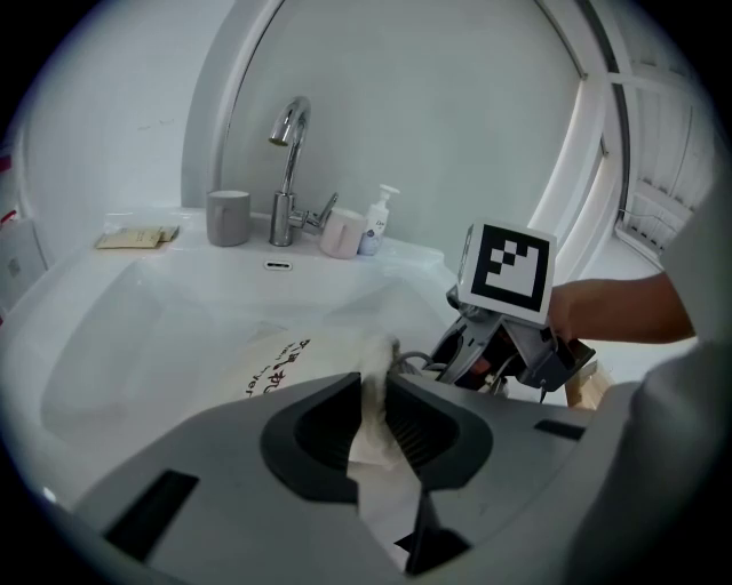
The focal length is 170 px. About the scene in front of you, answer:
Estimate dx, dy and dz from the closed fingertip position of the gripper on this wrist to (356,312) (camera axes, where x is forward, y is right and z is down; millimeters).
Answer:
(312, -42, 2)

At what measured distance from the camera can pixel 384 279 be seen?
41.9 centimetres

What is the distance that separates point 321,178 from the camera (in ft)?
1.45

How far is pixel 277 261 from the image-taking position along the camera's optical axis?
1.022 feet

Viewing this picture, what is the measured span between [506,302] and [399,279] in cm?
33.8

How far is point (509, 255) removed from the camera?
94mm

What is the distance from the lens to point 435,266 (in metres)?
0.56

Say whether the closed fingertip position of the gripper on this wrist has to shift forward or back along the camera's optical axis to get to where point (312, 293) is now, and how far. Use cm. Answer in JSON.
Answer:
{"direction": "forward", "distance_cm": 25.7}

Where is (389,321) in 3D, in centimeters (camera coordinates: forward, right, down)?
(42.4, 4.9, 7.9)

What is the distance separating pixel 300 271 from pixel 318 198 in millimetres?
275

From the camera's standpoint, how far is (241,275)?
29.3cm

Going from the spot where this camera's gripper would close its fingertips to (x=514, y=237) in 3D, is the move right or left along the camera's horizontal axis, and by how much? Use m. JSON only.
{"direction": "right", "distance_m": 0.089}

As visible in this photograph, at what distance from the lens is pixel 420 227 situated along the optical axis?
0.64 meters

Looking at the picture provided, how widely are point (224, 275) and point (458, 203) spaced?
0.80m

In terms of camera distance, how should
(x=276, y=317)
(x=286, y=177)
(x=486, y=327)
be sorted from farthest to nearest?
(x=276, y=317)
(x=286, y=177)
(x=486, y=327)

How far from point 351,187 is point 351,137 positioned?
15.0 centimetres

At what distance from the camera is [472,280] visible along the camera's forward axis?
4.05 inches

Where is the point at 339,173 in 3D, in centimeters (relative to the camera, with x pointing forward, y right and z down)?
(44.8, -9.1, -34.7)

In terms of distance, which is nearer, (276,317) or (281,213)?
(281,213)

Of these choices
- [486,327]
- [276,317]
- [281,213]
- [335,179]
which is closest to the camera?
[486,327]

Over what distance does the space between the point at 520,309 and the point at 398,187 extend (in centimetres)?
56.2

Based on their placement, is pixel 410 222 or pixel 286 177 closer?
pixel 286 177

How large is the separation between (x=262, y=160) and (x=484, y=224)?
1.818 feet

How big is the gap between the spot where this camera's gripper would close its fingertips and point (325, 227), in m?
0.30

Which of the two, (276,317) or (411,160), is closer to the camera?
(276,317)

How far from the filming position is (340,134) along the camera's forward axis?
0.38 metres

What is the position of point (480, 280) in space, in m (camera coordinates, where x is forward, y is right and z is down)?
(0.101, 0.072, -0.006)
